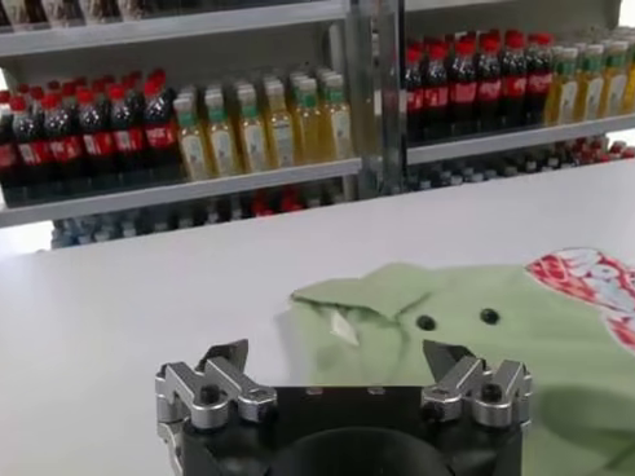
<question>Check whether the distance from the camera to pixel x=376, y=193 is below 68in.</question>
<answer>yes</answer>
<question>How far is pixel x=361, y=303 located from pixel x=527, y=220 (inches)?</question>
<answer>11.3in</answer>
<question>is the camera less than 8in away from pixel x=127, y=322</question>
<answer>no</answer>
